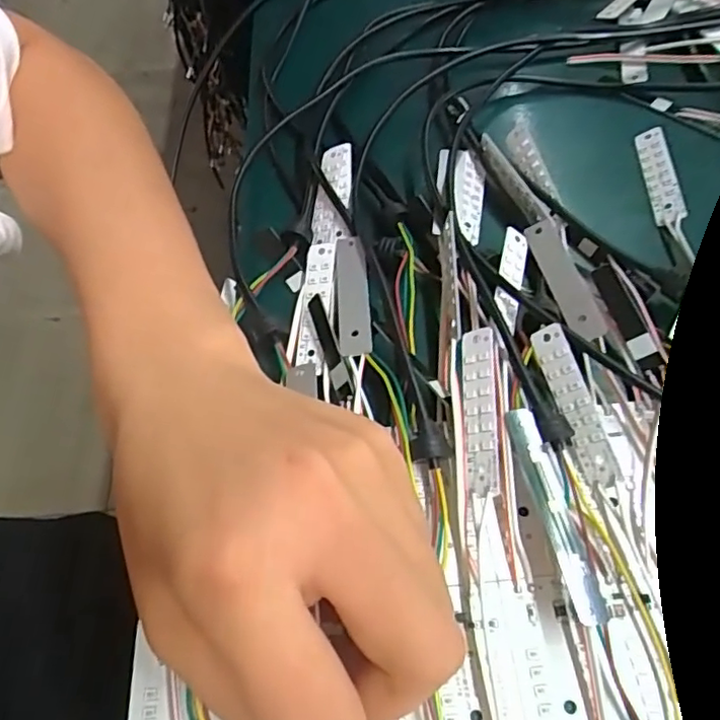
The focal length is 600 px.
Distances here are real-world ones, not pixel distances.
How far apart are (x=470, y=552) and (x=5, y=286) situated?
1208mm

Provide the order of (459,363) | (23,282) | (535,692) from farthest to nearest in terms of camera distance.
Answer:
(23,282), (459,363), (535,692)

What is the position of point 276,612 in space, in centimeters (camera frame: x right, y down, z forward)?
(-1.7, 5.1, 12.1)

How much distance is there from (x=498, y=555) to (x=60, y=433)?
1.13 metres

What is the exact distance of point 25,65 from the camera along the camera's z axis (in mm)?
258

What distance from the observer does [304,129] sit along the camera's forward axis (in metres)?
0.31

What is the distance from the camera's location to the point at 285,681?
0.396 ft

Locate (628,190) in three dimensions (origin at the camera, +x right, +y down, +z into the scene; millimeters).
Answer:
(127, -80, 282)

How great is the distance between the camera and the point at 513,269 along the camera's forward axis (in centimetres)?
24.6

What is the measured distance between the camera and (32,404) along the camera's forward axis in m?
1.14

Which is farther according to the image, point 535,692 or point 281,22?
point 281,22

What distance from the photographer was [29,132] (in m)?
0.26

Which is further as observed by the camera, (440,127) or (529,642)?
(440,127)

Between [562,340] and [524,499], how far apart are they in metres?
0.06

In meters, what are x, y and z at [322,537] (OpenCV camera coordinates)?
(-0.008, 0.038, 0.127)

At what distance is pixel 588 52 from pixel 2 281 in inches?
45.25

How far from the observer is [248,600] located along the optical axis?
120 mm

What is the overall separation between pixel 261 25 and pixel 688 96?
0.816 ft

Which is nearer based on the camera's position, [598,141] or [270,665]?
[270,665]

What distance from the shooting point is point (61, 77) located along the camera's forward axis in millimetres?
264

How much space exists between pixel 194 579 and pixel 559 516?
0.413ft

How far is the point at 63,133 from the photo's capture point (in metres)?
0.26

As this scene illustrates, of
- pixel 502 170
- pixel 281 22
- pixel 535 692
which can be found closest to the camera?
pixel 535 692
